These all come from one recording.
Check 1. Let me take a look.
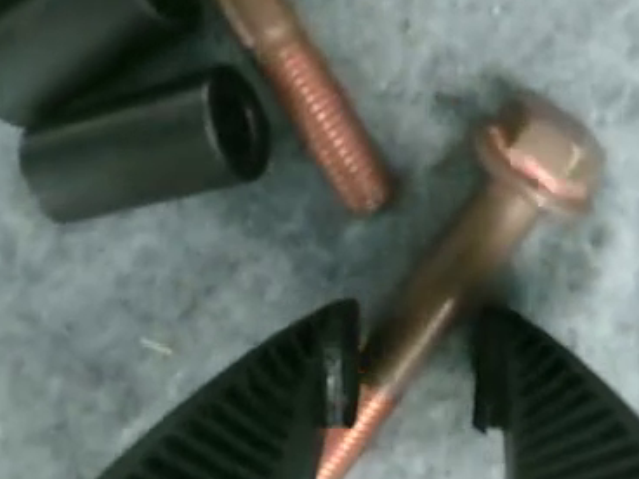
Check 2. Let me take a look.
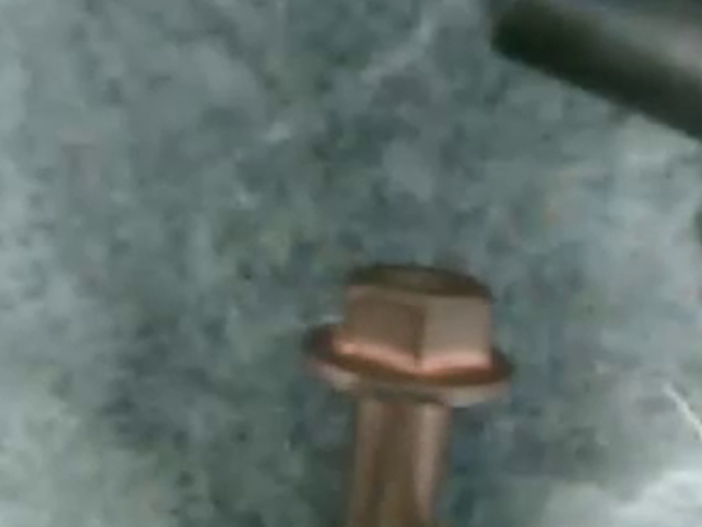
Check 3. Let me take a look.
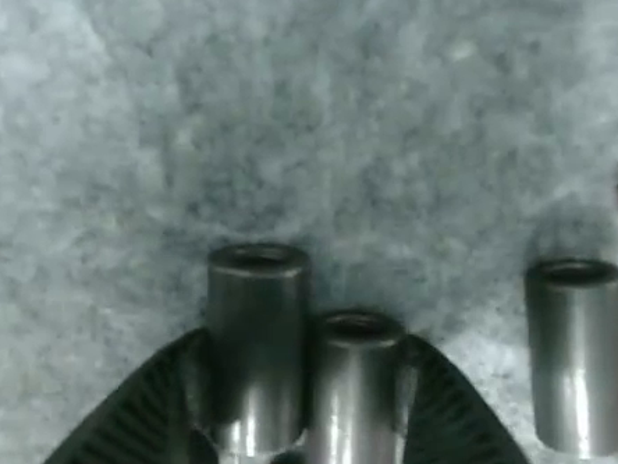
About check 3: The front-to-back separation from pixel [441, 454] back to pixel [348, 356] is 2.7 cm.
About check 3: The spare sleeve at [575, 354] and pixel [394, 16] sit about 7.5 cm from each other.
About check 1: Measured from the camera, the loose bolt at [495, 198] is 11.5 cm away.
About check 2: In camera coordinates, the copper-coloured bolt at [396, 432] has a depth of 10.5 cm.
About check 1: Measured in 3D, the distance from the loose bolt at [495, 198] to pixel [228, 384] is 4.6 cm.
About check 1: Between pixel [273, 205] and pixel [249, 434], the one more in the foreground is pixel [249, 434].
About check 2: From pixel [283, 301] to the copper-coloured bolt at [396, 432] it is 2.4 cm.
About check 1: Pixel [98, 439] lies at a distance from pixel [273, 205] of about 5.8 cm.
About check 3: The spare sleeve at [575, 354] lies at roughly 12.2 cm from the camera.
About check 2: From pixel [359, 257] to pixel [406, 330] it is 2.1 cm.
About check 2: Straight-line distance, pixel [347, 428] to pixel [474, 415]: 1.4 cm.
